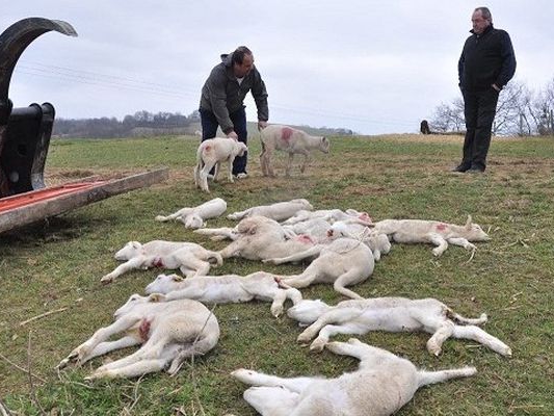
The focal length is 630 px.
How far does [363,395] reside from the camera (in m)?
2.60

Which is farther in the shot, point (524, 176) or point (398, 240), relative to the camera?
point (524, 176)

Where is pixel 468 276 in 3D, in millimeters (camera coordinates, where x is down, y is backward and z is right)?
(507, -4669, 1423)

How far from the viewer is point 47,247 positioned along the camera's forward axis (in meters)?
6.02

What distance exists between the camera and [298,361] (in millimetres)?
3291

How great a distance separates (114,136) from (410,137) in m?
11.5

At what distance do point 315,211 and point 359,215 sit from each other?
0.59m

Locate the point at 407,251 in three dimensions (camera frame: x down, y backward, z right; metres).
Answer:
(0.37, -5.41, 1.13)

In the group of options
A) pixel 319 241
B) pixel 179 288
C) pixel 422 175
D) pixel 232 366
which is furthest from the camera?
pixel 422 175

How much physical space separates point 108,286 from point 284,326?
5.38ft

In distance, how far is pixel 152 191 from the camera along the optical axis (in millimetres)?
8745

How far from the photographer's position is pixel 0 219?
16.9ft

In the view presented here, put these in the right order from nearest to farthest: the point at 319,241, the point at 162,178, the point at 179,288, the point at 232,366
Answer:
the point at 232,366 < the point at 179,288 < the point at 319,241 < the point at 162,178

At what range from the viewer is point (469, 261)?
16.4 ft

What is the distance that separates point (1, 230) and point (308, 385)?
3.43 metres

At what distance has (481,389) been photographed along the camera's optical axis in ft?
9.80

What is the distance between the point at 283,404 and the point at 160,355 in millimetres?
795

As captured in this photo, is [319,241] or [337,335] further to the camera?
[319,241]

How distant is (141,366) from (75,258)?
276 cm

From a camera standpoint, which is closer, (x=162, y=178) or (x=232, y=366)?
(x=232, y=366)

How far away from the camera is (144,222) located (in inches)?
270

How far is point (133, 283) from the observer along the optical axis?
4.76 m

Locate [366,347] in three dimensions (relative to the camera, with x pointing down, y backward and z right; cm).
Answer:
(72, -323, 46)
